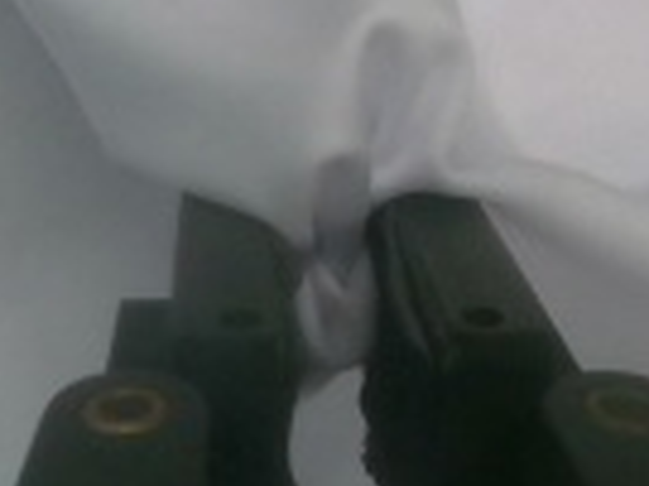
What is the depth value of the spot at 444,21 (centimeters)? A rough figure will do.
The camera is 10 cm from the spot at 444,21.
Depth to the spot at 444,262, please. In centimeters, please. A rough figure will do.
The spot at 444,262 sits about 9 cm away.
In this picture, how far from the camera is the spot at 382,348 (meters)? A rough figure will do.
It's 0.09 m away.
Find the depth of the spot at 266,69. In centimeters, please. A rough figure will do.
10 cm from the camera.
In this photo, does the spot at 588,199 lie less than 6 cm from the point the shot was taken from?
Nope
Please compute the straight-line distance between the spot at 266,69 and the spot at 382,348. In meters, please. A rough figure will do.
Approximately 0.03 m.
